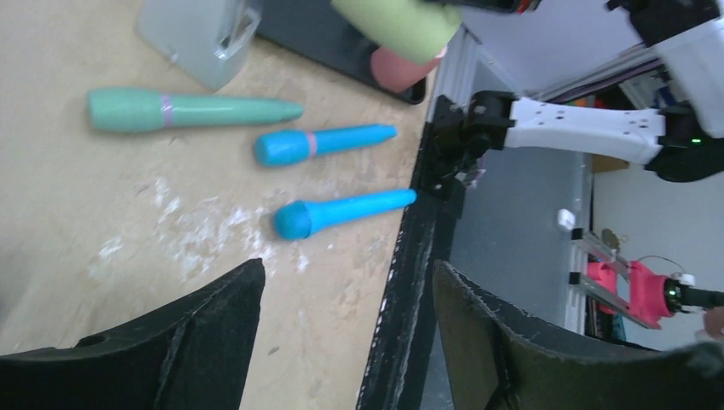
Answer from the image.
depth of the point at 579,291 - 33.8 inches.
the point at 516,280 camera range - 29.0 inches.
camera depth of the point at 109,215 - 14.5 inches.
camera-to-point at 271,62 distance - 19.8 inches.
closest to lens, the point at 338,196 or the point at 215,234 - The point at 215,234.
